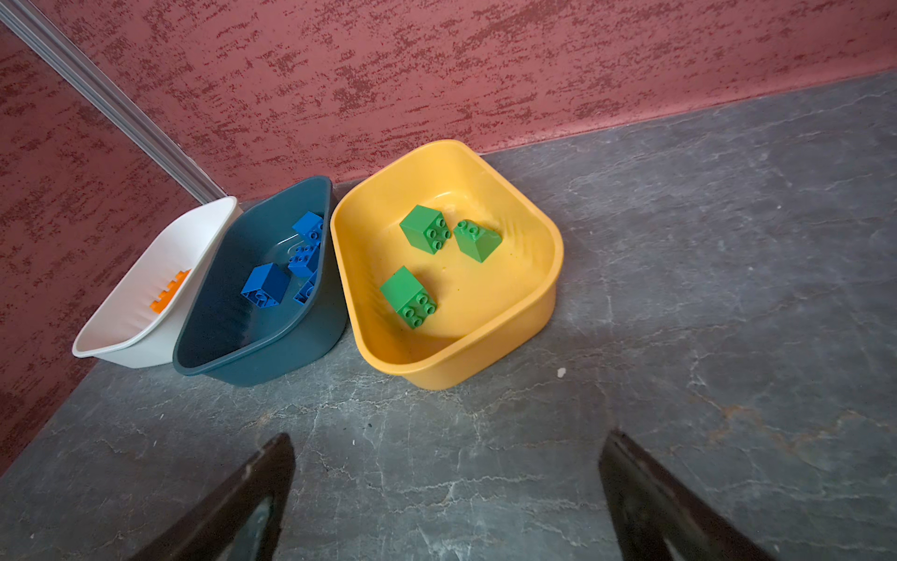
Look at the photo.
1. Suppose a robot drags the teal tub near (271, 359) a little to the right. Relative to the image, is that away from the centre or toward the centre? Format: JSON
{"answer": "toward the centre"}
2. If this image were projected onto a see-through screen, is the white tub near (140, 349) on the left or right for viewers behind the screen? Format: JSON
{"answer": "right"}
